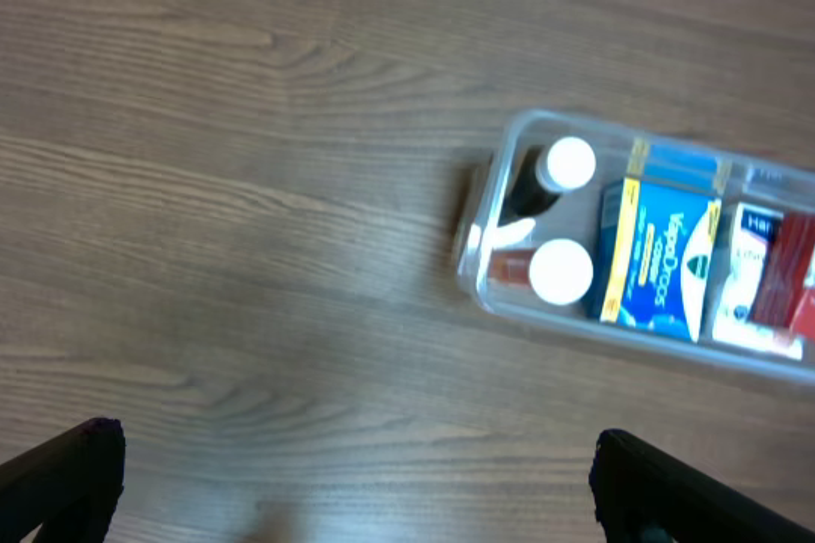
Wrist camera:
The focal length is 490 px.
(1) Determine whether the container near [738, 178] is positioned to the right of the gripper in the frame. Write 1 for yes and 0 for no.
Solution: 1
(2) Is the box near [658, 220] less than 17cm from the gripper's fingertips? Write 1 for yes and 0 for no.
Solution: 0
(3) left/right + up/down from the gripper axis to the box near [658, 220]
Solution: right: 23.2cm and down: 5.7cm
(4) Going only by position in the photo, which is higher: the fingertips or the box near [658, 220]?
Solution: the box near [658, 220]
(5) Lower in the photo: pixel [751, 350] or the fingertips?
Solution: the fingertips
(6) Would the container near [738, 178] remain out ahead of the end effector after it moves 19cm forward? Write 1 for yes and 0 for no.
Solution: 1
